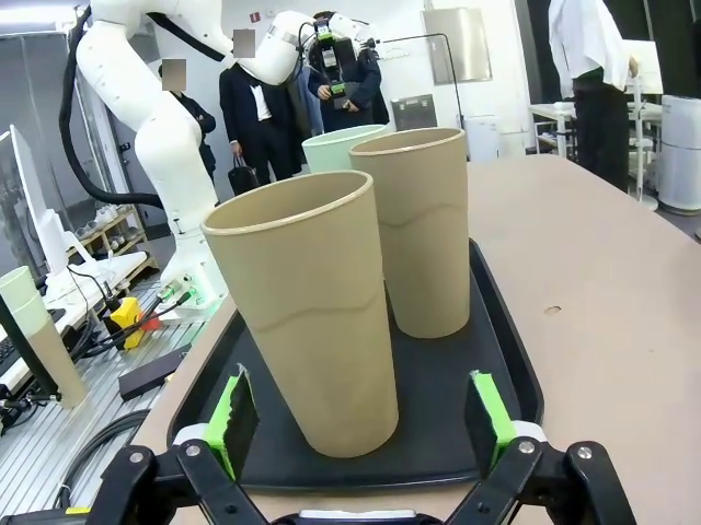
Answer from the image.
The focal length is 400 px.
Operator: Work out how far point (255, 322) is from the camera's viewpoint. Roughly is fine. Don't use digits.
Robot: Eighteen centimetres
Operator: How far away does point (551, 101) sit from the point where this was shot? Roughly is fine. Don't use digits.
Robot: Three hundred forty-eight centimetres
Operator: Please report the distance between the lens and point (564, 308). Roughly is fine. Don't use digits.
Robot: Thirty-two centimetres
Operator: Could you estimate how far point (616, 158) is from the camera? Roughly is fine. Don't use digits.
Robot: One hundred seventy-one centimetres
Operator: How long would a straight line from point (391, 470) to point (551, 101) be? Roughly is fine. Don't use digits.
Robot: Four hundred twenty-seven centimetres
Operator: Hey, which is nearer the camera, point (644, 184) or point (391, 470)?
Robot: Point (391, 470)
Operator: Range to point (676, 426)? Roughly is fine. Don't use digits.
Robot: Eighteen centimetres
